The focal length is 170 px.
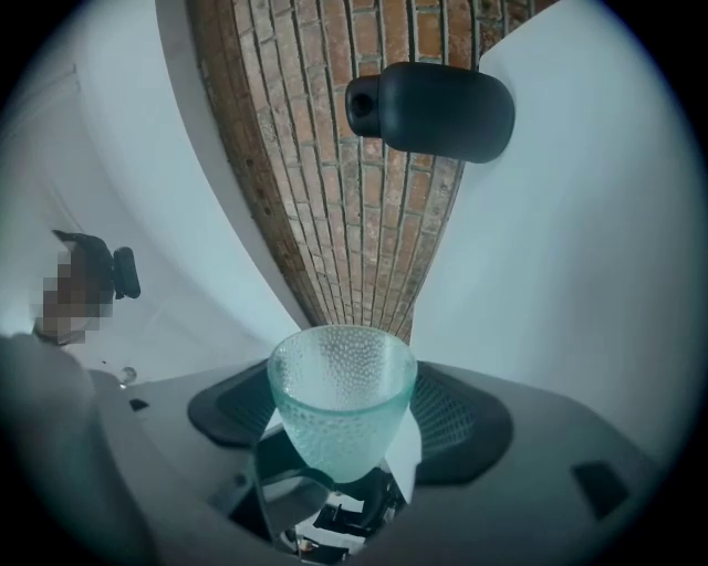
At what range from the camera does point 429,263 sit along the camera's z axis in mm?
533

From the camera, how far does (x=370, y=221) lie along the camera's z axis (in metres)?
0.492

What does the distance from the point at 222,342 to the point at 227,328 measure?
0.226 m

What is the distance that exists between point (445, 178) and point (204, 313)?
2705mm

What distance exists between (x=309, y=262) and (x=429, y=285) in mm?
517

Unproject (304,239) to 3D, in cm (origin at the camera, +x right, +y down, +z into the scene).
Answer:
(-17.7, -17.2, 64.4)

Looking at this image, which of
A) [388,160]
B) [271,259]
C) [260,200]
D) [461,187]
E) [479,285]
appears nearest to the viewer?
[479,285]

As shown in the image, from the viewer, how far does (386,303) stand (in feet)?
2.624

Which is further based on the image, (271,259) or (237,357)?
(237,357)

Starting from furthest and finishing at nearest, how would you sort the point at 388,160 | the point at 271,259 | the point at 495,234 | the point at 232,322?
the point at 232,322 > the point at 271,259 > the point at 388,160 > the point at 495,234

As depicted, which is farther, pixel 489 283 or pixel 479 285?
pixel 479 285

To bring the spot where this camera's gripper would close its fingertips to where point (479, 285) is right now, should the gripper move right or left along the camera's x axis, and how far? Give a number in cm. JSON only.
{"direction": "right", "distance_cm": 19.3}

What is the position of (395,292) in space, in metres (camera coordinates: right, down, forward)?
(0.202, 0.045, 0.711)

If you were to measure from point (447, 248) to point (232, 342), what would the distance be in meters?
3.143

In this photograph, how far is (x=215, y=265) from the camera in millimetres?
805

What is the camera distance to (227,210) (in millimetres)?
462

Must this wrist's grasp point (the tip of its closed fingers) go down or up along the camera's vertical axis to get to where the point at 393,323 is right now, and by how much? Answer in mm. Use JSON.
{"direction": "down", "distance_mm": 186}

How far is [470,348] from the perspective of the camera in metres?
0.190

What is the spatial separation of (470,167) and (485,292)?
262mm

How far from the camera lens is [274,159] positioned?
41.1 centimetres

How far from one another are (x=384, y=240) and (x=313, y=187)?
0.906ft

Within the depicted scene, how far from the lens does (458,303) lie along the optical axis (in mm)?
268

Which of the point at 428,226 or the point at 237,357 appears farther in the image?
the point at 237,357

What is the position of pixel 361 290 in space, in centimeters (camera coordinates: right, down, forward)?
(5.7, 3.8, 78.6)

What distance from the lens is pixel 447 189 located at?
340mm

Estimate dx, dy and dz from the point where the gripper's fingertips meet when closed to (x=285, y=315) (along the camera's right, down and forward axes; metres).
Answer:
(-0.398, 0.162, 0.916)

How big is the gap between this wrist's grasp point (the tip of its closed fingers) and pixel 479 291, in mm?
217
